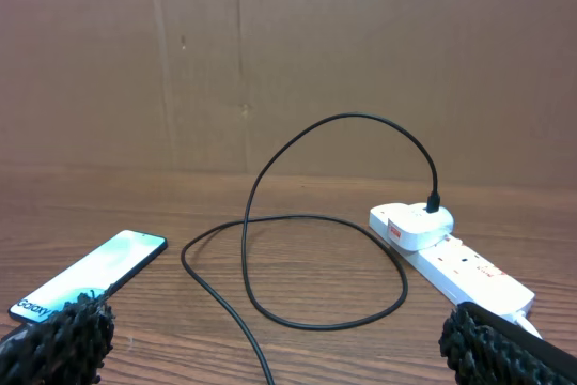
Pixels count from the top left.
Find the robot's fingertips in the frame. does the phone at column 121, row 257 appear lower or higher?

The phone at column 121, row 257 is higher in the frame.

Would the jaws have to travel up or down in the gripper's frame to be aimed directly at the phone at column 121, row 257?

Move the gripper down.

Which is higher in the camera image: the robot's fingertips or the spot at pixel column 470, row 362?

The robot's fingertips are higher in the camera image.

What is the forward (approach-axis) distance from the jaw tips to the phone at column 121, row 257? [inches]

Around 10.4 inches forward.

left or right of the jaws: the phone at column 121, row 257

I'd say left.

